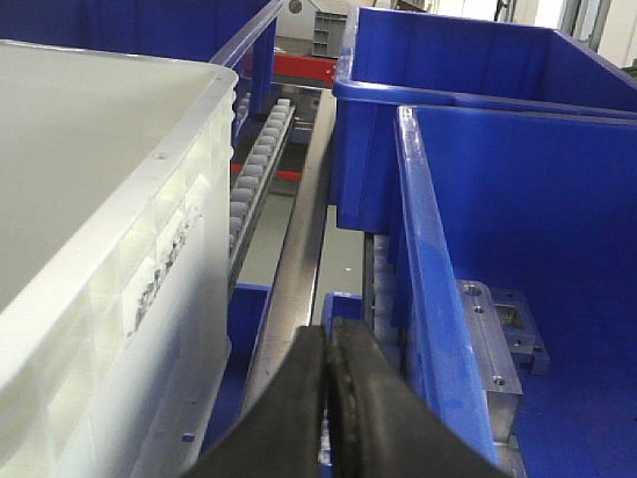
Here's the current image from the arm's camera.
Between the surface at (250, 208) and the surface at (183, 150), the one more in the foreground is the surface at (183, 150).
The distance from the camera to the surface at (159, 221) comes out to 10.2 in.
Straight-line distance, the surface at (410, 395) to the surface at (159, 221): 7.5 in.
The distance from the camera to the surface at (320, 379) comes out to 3.7 in.
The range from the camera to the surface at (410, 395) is 3.6 in.
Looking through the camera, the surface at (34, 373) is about 6.8 in away.
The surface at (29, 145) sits 15.7 in from the camera.
